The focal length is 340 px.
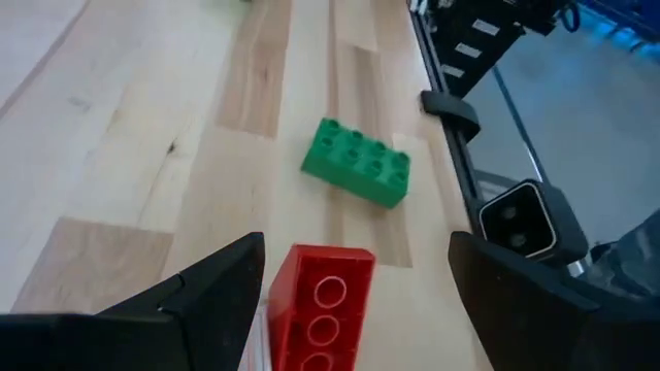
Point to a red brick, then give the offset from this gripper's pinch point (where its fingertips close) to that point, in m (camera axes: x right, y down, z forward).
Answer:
[321,308], offset (-0.014, 0.027, 0.019)

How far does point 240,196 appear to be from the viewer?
0.181 metres

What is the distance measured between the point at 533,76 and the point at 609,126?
0.674 m

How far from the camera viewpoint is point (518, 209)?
20.1 cm

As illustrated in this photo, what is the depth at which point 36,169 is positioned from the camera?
5.91 inches

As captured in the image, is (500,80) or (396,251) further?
(500,80)

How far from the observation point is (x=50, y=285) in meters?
0.129

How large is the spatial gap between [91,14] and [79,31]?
1.9 cm

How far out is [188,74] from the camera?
0.215 metres

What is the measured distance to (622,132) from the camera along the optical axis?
2476mm

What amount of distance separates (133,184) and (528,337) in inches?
6.72

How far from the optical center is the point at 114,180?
0.526ft

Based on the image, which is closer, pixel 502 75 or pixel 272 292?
pixel 272 292

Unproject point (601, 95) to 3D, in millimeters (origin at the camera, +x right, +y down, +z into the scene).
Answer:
(2247, -778, 2749)

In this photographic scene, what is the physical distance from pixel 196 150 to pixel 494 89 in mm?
2366

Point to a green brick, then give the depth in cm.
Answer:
(355, 172), 19.9 cm

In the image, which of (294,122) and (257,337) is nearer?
(257,337)

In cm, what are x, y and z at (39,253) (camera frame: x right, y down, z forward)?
(-11.8, 2.6, 13.3)

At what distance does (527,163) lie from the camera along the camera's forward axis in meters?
1.802
